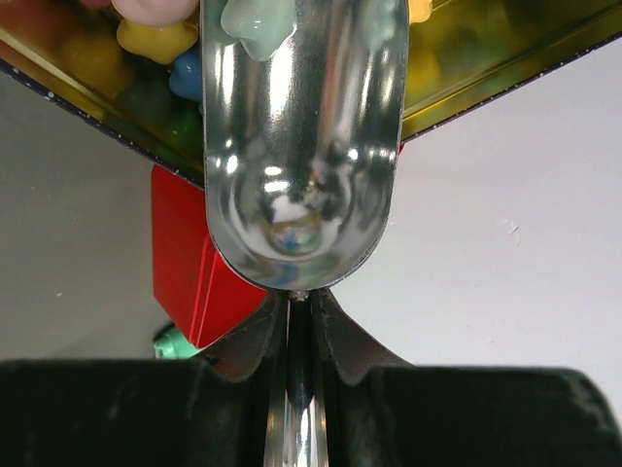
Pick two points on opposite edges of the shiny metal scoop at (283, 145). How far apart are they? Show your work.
Physical span ≈ 6.0 cm
Edge pixels: (204, 145), (398, 145)
Span in pixels = 398 - 204 = 194 px
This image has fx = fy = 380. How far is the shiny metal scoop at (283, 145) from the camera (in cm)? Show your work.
Distance = focal length × physical span / span in pixels = 380 × 6.0 / 194 = 11.8 cm
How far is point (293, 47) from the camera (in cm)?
10.3
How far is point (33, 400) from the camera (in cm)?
3.2
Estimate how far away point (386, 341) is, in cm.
60.1
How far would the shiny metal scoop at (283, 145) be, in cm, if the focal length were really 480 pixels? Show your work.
Distance = focal length × physical span / span in pixels = 480 × 6.0 / 194 = 14.8 cm
